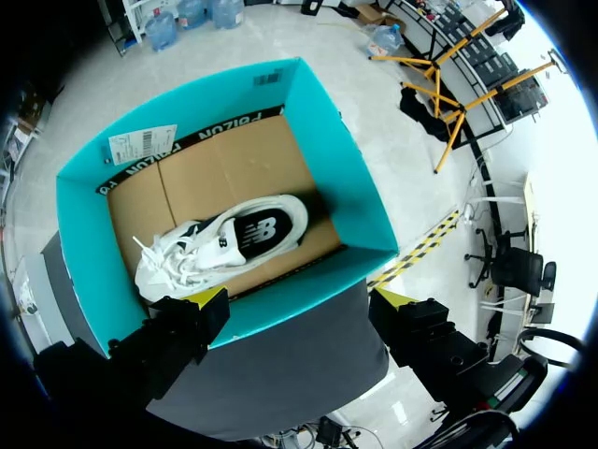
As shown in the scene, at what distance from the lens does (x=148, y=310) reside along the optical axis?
257 mm

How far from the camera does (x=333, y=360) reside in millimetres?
335

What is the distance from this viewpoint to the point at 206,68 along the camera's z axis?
1067 millimetres

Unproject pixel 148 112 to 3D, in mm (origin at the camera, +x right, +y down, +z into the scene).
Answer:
(-192, -136, 165)

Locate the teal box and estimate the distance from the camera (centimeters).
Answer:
(336, 151), 23.8 centimeters

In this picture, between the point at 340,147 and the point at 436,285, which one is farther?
the point at 436,285

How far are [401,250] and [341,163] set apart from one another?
1.291 m

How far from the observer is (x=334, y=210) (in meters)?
0.320

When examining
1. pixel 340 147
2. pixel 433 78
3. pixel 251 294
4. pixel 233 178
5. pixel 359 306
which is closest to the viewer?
pixel 340 147

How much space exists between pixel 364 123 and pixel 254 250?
4.656 feet

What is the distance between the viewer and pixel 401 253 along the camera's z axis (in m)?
1.297

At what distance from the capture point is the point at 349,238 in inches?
12.11

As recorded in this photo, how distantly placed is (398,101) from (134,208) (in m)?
2.010

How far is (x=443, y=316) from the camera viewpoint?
2.49 inches

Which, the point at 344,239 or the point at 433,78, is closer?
the point at 344,239

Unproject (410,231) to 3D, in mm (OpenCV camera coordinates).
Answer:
(832, 83, 1333)

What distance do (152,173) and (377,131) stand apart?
1492 mm

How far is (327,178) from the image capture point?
295mm
